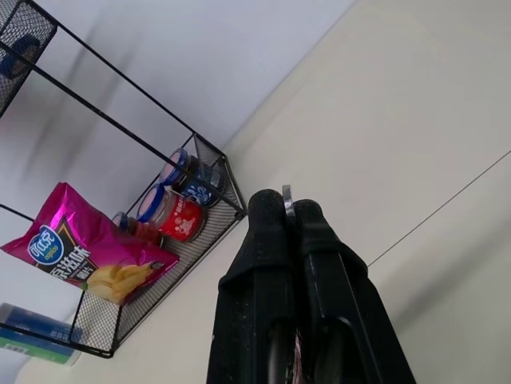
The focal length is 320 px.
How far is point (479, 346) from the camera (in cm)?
15.9
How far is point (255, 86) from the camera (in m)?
0.550
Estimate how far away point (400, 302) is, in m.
0.196
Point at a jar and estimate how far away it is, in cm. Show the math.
Position in the image: (178, 218)
Edges: (142, 199), (201, 229)
Size in pixels = sqrt((201 - 142)**2 + (229 - 199)**2) = 66 px
True size ~ 9.6 cm
Depth = focal length * true size / size in pixels = 320 * 9.6 / 66 = 46.5 cm
